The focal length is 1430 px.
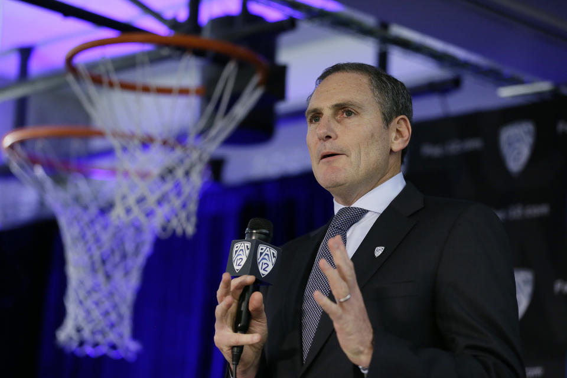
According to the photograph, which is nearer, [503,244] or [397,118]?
[503,244]

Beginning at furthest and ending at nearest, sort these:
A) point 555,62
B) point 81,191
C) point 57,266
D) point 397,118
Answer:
1. point 57,266
2. point 81,191
3. point 555,62
4. point 397,118

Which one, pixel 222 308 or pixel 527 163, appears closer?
pixel 222 308

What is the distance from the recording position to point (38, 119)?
15285mm

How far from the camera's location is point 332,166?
11.5 ft

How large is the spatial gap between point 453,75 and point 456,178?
158 centimetres

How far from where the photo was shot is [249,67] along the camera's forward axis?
959 centimetres

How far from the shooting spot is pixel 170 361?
16.1 m

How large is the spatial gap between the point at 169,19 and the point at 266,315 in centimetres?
602

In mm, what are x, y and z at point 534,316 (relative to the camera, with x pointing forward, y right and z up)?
(9063, 1589, -810)

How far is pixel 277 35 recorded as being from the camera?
11129 mm

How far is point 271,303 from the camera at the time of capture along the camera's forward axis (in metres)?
3.66

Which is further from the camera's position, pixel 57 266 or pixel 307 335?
pixel 57 266

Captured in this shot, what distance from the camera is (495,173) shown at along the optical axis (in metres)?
9.78

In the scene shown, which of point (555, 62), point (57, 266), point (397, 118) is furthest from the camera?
point (57, 266)

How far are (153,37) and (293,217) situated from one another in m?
7.04

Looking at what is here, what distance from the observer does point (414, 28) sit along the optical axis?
291 inches

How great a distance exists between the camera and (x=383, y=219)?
3.38 m

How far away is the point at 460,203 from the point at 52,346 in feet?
50.3

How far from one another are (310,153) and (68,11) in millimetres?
3577

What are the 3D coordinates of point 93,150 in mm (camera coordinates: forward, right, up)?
(16333, -2175, 435)

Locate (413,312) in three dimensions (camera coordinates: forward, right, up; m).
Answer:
(3.08, 0.28, -0.27)

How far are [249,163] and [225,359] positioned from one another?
1214 centimetres
